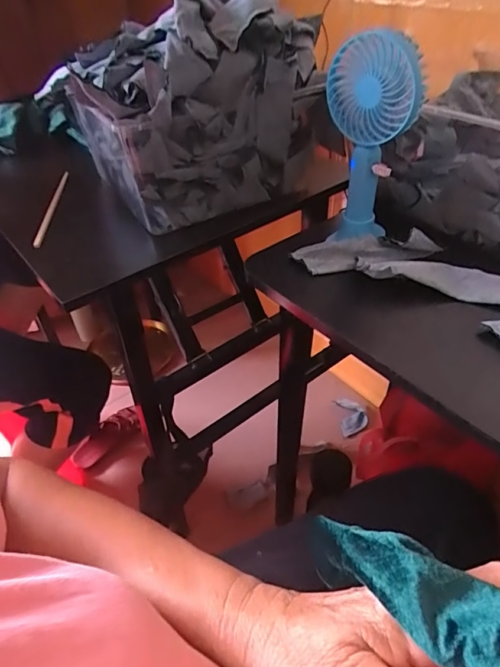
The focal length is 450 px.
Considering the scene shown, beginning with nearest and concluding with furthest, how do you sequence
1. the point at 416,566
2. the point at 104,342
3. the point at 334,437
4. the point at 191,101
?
the point at 416,566 < the point at 191,101 < the point at 334,437 < the point at 104,342

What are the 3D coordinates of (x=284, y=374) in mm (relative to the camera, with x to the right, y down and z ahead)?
(69, 82, 910)

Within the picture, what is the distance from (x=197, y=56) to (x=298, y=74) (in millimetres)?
163

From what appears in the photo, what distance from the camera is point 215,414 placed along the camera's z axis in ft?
3.15

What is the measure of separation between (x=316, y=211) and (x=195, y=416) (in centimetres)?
49.2

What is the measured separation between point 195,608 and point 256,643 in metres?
0.04

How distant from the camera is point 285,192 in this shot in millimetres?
655

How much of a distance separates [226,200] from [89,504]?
1.396 ft

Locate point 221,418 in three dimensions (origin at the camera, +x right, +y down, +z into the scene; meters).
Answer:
(-0.058, 0.172, 0.919)

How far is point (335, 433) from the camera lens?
127.8 centimetres

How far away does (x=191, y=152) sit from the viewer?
1.795 feet

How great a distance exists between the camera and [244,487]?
114.8 centimetres

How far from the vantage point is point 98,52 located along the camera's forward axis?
572mm

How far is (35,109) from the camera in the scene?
0.99m

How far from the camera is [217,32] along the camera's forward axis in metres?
0.51

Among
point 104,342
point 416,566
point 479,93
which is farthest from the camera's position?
point 104,342

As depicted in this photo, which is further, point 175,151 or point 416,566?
point 175,151

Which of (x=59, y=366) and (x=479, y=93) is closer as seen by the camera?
(x=479, y=93)

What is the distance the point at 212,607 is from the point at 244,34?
1.758ft

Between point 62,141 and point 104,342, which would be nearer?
point 62,141

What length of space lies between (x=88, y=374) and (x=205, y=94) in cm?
57.1

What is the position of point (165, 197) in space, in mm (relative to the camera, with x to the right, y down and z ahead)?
(-105, -168, 564)

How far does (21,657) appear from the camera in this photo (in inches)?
6.34
